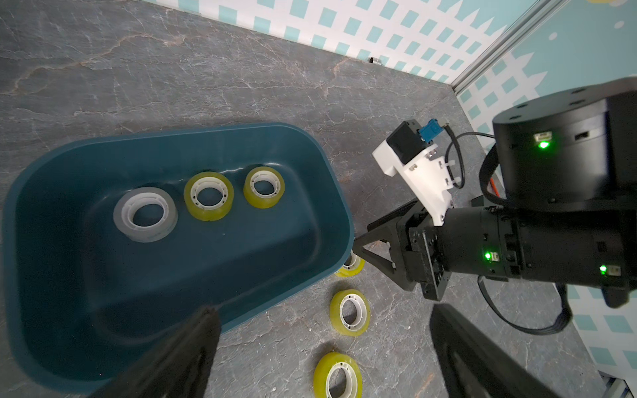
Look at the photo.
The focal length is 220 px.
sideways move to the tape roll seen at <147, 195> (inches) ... left by 6.6
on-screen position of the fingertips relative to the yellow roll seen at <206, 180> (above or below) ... below
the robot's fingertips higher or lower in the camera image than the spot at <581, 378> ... higher
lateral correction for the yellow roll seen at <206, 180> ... left
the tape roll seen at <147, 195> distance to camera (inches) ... 8.5
